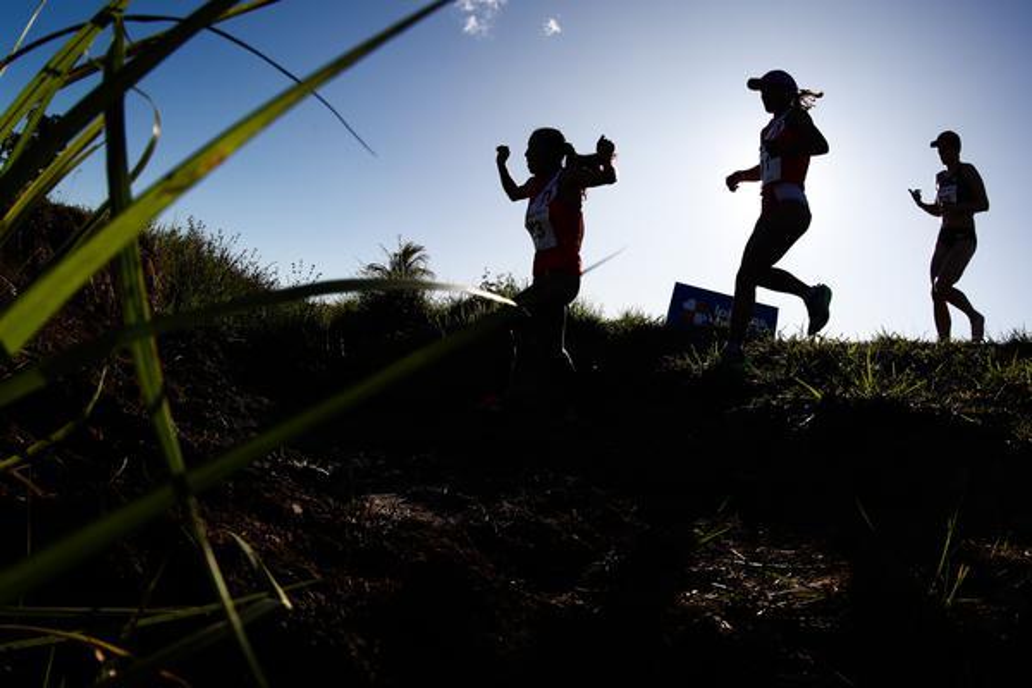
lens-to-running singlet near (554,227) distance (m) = 4.40
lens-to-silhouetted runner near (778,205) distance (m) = 4.24
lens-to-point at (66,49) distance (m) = 1.39
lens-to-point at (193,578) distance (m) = 1.75
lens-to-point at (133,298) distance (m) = 1.16
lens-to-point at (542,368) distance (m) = 4.32
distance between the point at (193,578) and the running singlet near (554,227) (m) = 3.02
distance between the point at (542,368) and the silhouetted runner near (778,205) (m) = 1.49
